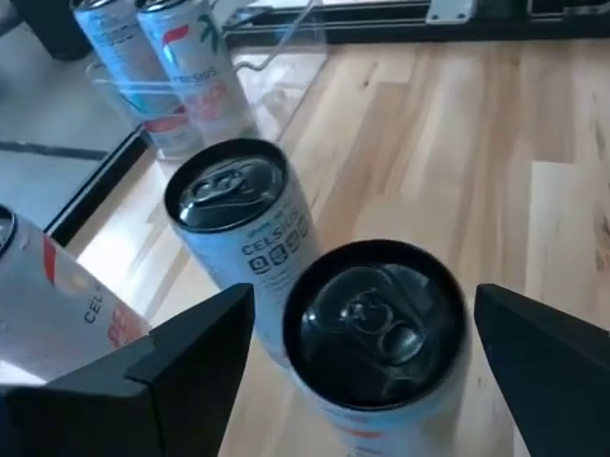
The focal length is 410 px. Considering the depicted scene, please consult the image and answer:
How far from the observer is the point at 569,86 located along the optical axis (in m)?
0.39

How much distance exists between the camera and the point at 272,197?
6.40 inches

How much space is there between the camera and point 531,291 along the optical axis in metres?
0.27

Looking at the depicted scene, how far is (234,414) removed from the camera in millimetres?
269

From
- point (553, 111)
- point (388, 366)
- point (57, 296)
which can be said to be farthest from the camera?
point (553, 111)

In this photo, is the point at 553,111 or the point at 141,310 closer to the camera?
the point at 141,310

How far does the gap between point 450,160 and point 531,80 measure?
145 mm

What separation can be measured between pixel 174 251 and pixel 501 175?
29.3 centimetres

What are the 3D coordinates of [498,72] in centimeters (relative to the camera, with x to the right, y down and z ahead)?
(21.0, -16.9, 43.1)

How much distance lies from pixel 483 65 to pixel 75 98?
9.757 ft

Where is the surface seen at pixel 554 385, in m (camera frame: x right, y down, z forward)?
(0.046, 0.029, 0.072)

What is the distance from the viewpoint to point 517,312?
8.4 centimetres

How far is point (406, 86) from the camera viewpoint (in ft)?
1.49

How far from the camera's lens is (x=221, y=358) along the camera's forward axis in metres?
0.08

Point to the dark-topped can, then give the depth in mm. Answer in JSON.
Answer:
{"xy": [376, 316], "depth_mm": 117}

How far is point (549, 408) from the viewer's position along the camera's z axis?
0.243ft

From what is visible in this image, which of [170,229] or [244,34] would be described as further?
[244,34]

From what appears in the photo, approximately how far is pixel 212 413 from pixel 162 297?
28.4 cm
